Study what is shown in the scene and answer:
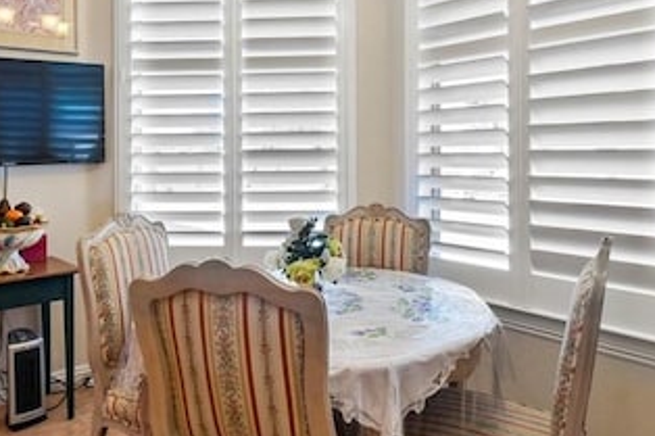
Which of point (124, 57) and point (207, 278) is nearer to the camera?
point (207, 278)

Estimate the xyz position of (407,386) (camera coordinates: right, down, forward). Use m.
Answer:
(0.21, 0.43, 1.56)

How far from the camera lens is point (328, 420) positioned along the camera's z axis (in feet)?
4.49

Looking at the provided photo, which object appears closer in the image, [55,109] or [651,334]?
[651,334]

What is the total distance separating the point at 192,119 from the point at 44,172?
0.81m

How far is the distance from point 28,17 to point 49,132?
23.8 inches

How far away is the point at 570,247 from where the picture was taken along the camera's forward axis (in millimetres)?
2307

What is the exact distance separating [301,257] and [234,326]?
746mm

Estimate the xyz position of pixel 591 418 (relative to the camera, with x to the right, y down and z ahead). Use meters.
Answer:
(1.05, 0.78, 2.39)

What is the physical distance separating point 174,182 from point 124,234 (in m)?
0.94

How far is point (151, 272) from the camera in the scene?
242cm

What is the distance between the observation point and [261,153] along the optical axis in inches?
122

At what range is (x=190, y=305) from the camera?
4.45 ft

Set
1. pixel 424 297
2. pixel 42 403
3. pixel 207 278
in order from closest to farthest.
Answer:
pixel 207 278 < pixel 424 297 < pixel 42 403

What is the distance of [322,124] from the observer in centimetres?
307

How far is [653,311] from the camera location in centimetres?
209

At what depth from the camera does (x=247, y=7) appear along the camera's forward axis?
3031mm

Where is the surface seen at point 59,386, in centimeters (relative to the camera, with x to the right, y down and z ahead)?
(-143, 88, 328)

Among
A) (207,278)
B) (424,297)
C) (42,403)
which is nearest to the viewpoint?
(207,278)

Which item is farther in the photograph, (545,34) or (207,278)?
(545,34)

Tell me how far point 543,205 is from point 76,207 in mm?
2402

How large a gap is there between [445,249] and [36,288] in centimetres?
192

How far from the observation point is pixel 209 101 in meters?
3.12
